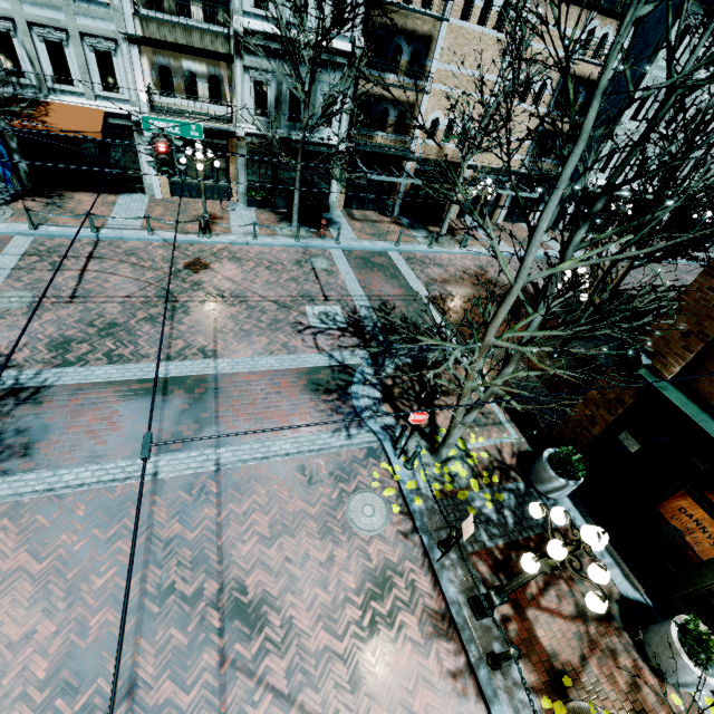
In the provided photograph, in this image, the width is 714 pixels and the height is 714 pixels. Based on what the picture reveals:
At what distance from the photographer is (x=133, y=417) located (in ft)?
29.1

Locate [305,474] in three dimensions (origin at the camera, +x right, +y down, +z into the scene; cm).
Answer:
(-125, 285, 863)

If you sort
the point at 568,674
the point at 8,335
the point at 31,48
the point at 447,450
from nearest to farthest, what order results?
the point at 568,674, the point at 447,450, the point at 8,335, the point at 31,48

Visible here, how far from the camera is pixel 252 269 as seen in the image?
15.0 metres

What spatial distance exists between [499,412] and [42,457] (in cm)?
1185

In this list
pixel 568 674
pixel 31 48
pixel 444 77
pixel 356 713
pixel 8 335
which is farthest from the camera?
pixel 444 77

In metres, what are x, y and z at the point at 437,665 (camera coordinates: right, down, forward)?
(1.45, 5.54, 6.41)

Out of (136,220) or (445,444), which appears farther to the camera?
(136,220)

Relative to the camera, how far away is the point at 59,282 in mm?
12086

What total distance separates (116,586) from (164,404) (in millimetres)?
4174

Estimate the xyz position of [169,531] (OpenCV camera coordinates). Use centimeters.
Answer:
(-378, 351, 718)

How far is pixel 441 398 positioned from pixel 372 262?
879 centimetres

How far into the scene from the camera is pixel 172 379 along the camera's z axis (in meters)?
9.97

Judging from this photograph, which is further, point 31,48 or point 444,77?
point 444,77

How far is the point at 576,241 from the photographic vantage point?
6.04 metres

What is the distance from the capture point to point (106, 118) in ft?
51.0

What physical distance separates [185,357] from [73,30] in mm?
13977

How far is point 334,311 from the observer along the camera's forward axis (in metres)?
13.8

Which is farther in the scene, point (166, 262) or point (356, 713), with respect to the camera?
point (166, 262)

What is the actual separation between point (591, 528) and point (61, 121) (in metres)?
21.2

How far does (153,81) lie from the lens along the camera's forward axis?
605 inches

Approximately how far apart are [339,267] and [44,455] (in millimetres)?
12312

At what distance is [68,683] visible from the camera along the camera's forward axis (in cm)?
542
